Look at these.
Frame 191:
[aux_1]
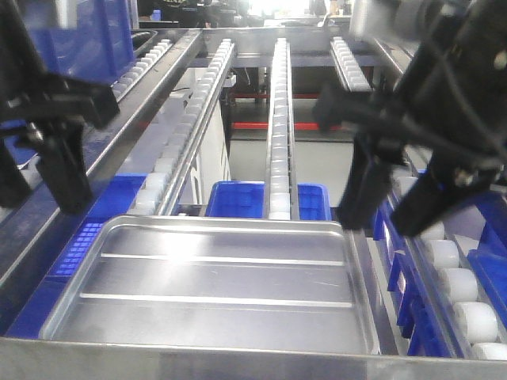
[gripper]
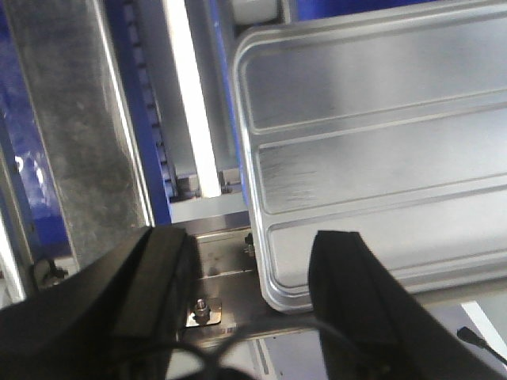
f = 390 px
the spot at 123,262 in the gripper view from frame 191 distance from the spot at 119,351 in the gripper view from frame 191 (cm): 2
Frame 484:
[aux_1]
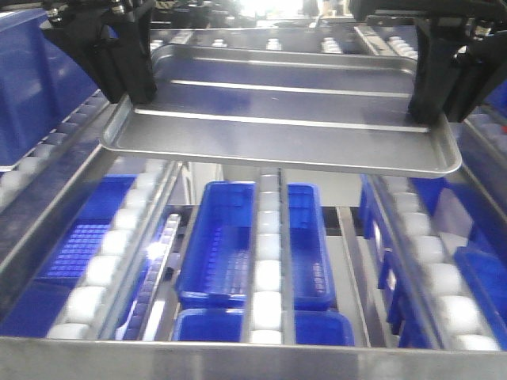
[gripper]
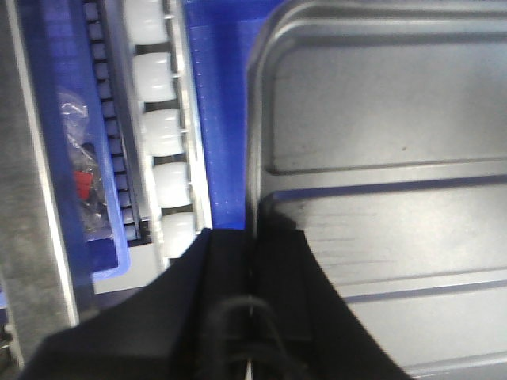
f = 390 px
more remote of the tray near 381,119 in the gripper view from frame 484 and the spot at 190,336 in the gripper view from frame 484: tray near 381,119 in the gripper view from frame 484
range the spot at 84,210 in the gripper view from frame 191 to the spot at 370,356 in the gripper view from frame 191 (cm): 16
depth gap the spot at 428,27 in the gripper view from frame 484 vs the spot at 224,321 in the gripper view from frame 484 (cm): 3
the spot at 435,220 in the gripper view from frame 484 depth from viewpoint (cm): 13
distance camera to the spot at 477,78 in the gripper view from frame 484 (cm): 12
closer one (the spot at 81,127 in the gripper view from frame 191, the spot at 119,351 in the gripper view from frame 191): spot at 119,351 in the gripper view from frame 191
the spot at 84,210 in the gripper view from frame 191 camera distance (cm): 20
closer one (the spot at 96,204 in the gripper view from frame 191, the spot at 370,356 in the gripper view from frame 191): spot at 370,356 in the gripper view from frame 191
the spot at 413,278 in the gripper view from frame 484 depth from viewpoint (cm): 14
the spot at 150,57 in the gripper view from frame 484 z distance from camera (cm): 24
